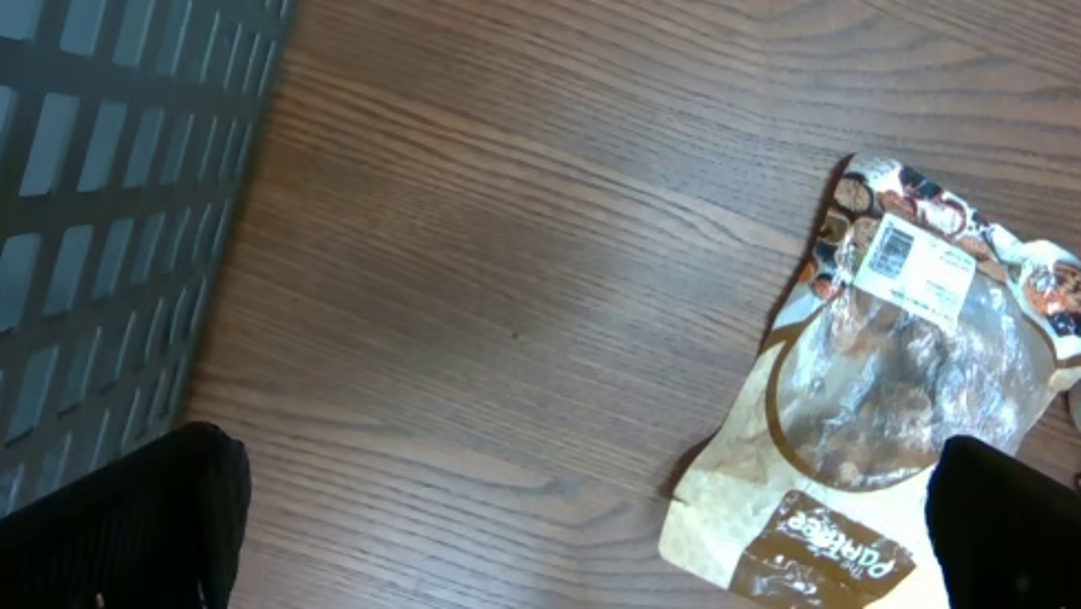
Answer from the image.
Measuring x from the photo's centre, increasing to the right, is the pouch's horizontal error positive or negative?
Answer: positive
One statement says the pouch is right of the image centre; another says it is left. Which should be rejected, the first or the second?
Answer: the second
